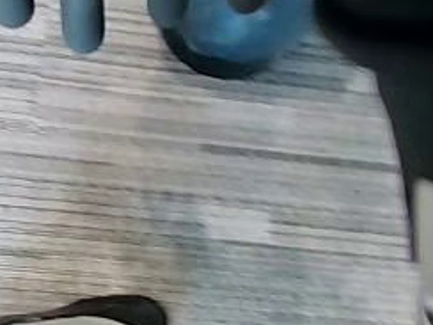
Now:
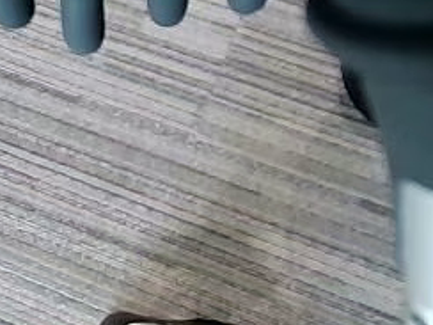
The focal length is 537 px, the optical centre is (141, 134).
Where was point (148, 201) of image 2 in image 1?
[1, 200]
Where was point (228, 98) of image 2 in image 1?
[57, 77]
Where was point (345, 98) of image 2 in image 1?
[168, 53]
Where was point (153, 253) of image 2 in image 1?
[20, 249]
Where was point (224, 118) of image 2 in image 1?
[59, 97]
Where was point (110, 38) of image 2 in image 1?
out of view
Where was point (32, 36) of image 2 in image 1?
out of view
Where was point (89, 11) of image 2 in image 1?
on the gripper
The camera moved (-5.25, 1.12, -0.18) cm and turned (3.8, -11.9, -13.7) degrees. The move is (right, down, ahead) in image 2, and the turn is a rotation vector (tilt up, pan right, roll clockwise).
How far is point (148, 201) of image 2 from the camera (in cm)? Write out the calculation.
Same point in image 1: (1, 200)
Lens distortion: small
With the camera's turn undone = (1, 200) rotated by (-3.8, 11.9, 13.7) degrees = (99, 212)
Shift in x = 99 - 148 = -49 px
Pixels from centre = 99 - 141 = -42 px
Depth = (focal length * move right - pixels from centre * move ahead) / shift = (537 * (-5.25) - (-42) * (-0.18)) / (-49) = (-2819.25 - 7.56) / (-49) = -2826.81 / (-49) = 57.7 cm
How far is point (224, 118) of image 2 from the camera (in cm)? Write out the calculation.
Same point in image 1: (59, 97)
Lens distortion: small
With the camera's turn undone = (59, 97) rotated by (-3.8, 11.9, 13.7) degrees = (177, 128)
Shift in x = 177 - 224 = -47 px
Pixels from centre = 177 - 141 = 36 px
Depth = (focal length * move right - pixels from centre * move ahead) / shift = (537 * (-5.25) - 36 * (-0.18)) / (-47) = (-2819.25 - (-6.48)) / (-47) = -2812.77 / (-47) = 59.8 cm
